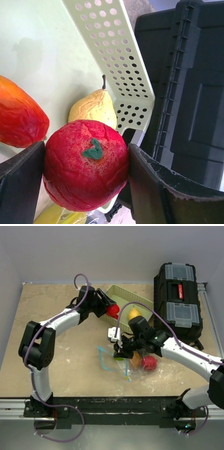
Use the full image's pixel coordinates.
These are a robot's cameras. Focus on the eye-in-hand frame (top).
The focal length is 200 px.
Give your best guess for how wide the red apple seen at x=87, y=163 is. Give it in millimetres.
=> 53 millimetres
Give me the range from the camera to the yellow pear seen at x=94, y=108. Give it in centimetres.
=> 27.4 centimetres
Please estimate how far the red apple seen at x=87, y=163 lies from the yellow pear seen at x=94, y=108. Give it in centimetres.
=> 16.0 centimetres
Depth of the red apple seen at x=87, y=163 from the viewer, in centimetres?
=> 11.9 centimetres
